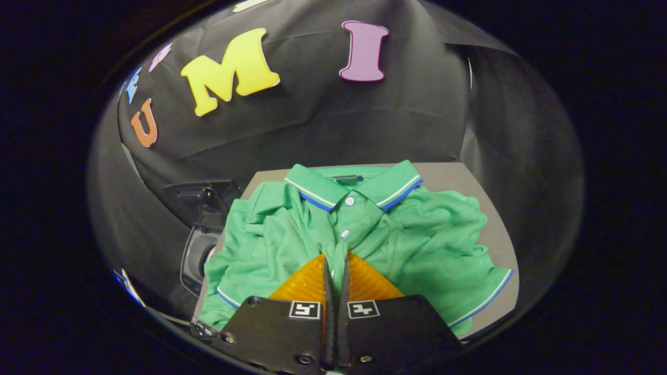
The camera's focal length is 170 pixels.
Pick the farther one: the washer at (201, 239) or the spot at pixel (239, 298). washer at (201, 239)
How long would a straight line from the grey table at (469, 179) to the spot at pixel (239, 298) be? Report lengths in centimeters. 32.3
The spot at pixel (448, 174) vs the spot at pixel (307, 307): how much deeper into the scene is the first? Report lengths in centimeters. 14.9
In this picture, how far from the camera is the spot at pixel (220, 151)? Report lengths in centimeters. 55.5
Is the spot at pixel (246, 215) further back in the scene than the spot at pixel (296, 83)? No
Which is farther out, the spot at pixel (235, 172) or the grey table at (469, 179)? spot at pixel (235, 172)
